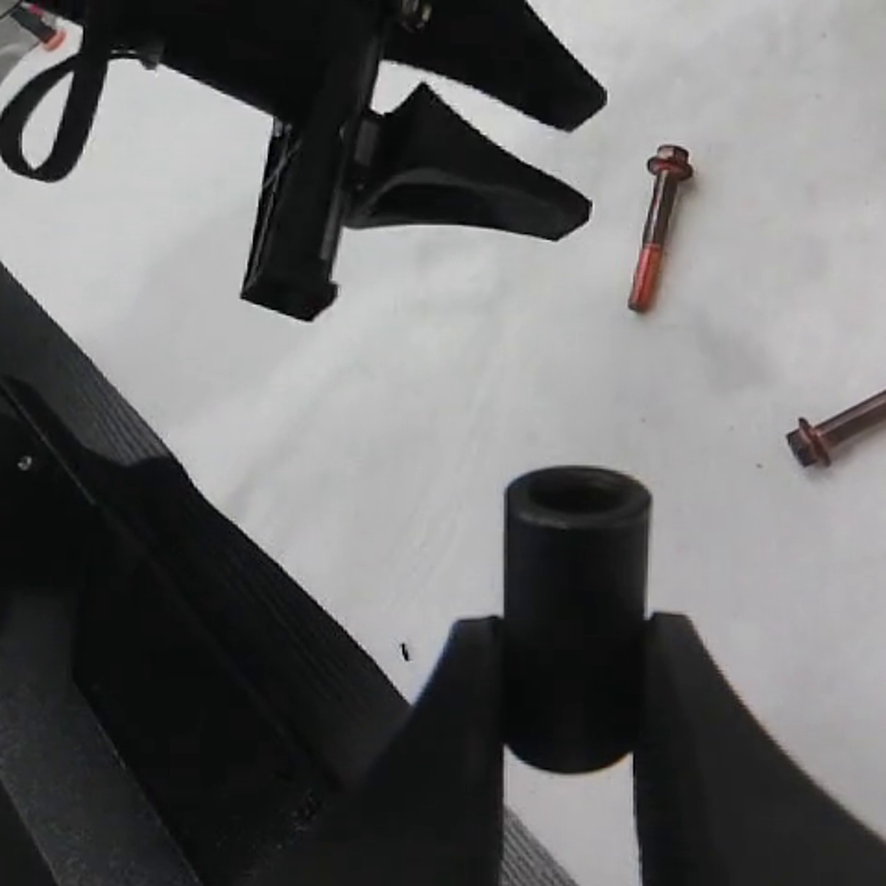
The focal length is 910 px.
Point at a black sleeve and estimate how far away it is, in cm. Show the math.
Pixel: (576, 536)
Edge pixels: (573, 772), (578, 466)
Span in the image = √((578 - 573)² + (772 - 466)²) = 306 px
True span ≈ 3.7 cm
Distance from the camera = focal length × true span / span in the image = 910 × 3.7 / 306 = 11.0 cm
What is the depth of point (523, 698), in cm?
10.7
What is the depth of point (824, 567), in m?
0.330
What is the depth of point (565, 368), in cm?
40.0
